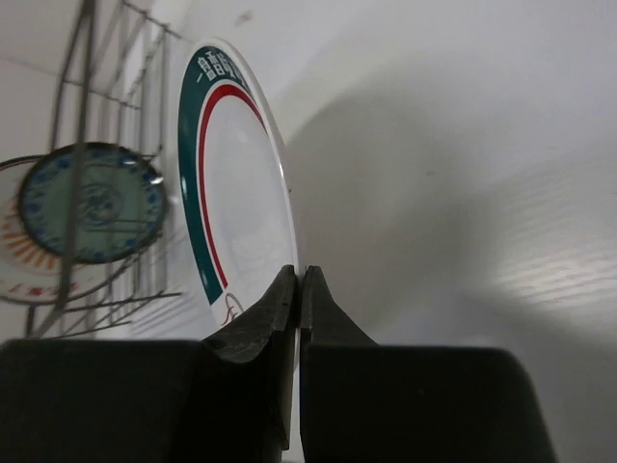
Q: Let me know the depth of the sunburst plate at column 19, row 246. Tell me briefly.
A: Depth: 453 mm.
Q: Please tell me whether the rimmed plate at column 231, row 183 or the point at column 42, row 235 is farther from the camera. Tell me briefly.
A: The point at column 42, row 235 is farther.
Q: Camera distance of the point at column 161, row 326? Tell me briefly.
A: It's 432 mm away.
Q: Depth reading at the rack at column 80, row 145? Tell me briefly.
A: I'd estimate 346 mm.
Q: Depth of the teal plate at column 92, row 203 from the viewer? Tell me briefly.
A: Somewhere near 428 mm.
Q: For this image, is the point at column 300, row 171 less than 200 mm away from the camera? (yes/no)
A: no
Q: Would the point at column 469, row 215 be more than 400 mm from the camera in this shot? (yes/no)
A: no
